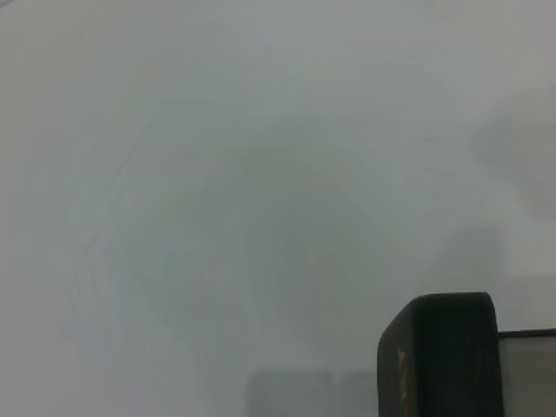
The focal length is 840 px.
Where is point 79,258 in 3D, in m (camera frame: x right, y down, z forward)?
(-0.083, 0.021, 0.351)

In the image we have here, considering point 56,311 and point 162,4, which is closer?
point 56,311

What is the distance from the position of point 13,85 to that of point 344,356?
20.1 centimetres

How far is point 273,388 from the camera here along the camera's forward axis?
0.320m

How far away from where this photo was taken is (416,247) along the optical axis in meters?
0.341

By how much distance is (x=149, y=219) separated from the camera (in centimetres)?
35.7

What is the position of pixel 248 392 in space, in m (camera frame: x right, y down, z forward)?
(-0.011, 0.070, 0.320)

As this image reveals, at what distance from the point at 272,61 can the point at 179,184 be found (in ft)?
0.241

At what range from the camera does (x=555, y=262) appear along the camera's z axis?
334 mm

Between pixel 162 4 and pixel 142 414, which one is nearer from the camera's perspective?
pixel 142 414

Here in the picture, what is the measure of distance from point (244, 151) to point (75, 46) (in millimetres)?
103

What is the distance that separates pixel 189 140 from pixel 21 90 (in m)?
0.087

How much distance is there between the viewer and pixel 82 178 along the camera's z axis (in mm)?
369

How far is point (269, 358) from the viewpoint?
1.067 ft

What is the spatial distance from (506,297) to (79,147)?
0.631 feet

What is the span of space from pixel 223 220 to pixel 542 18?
168mm

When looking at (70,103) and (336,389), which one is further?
(70,103)

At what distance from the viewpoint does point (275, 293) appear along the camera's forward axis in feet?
1.107

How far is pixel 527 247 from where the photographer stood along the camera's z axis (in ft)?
1.107

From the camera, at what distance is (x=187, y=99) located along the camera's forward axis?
38.3 centimetres

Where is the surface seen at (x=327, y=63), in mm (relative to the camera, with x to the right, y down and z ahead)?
(22, -66, 384)
